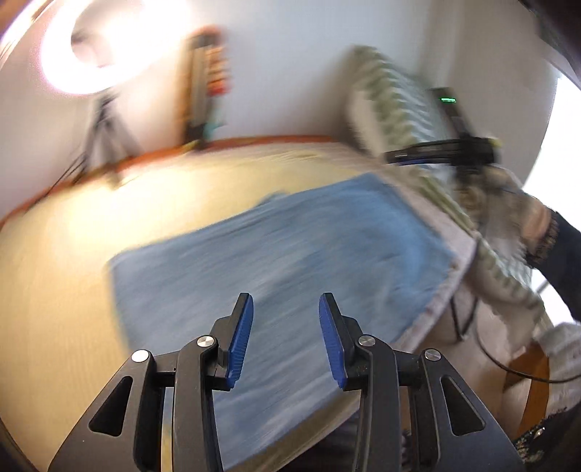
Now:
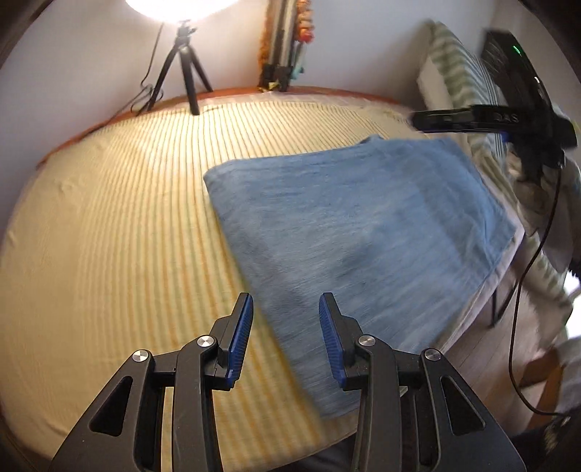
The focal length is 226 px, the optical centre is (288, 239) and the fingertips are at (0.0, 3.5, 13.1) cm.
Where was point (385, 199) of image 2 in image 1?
[274, 267]
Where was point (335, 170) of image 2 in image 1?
[222, 244]
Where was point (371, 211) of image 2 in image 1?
[255, 284]
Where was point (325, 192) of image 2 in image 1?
[209, 271]
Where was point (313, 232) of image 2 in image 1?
[186, 318]
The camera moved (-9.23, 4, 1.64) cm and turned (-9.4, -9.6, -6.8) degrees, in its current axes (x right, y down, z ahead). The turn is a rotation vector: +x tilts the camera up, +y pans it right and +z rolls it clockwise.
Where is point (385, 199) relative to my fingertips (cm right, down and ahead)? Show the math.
In image 1: (274, 267)
Lens distortion: too large to triangulate
Depth ≈ 24.4 cm
Right of the camera ≈ 11.3 cm
Down from the camera ≈ -4.7 cm
From the fingertips = (right, down, depth) - fingertips = (11.3, -4.7, 24.4) - (0.0, 3.5, 13.1) = (11.3, -8.2, 11.3) cm
Between the fingers? no
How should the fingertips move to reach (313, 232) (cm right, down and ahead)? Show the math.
In image 1: (186, 318)
Lens distortion: too large to triangulate
Depth ≈ 19.9 cm
Right of the camera = (x - centre x) · depth / focal length = (313 - 288) · 19.9 / 226 = 2.2 cm
Down from the camera = (y - centre y) · depth / focal length = (232 - 239) · 19.9 / 226 = -0.6 cm
From the fingertips = (right, down, depth) - fingertips = (2.2, -0.6, 19.9) - (0.0, 3.5, 13.1) = (2.2, -4.1, 6.8) cm
Between the fingers? no
